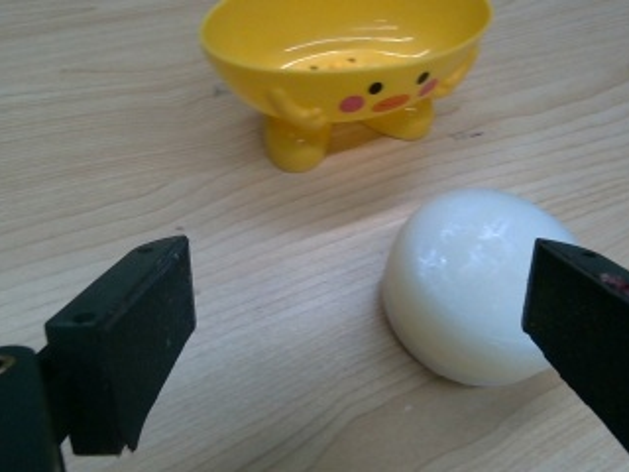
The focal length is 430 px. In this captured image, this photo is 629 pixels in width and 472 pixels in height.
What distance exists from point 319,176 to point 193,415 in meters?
0.112

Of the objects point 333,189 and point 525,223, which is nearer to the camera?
point 525,223

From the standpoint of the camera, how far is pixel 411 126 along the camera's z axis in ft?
0.686

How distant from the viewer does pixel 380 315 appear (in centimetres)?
16.1

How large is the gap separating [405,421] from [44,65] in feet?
0.807

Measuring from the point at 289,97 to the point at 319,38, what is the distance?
7.0cm

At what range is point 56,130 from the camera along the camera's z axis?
20.1cm

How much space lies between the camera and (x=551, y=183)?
20.5 centimetres

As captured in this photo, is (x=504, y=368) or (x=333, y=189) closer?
(x=504, y=368)

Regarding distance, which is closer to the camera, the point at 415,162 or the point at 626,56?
the point at 415,162

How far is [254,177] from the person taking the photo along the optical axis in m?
0.194

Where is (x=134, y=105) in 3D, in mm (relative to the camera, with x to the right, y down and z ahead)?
(-90, -66, 214)

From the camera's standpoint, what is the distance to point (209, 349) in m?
0.149

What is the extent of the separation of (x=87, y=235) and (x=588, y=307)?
0.170 meters

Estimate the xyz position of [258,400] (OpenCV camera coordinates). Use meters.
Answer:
(-0.018, 0.054, 0.141)

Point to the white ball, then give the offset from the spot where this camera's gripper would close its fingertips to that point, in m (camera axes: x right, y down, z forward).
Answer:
[470,286], offset (0.037, 0.008, 0.016)

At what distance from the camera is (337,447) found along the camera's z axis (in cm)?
13.5

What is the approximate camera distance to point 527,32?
281 mm
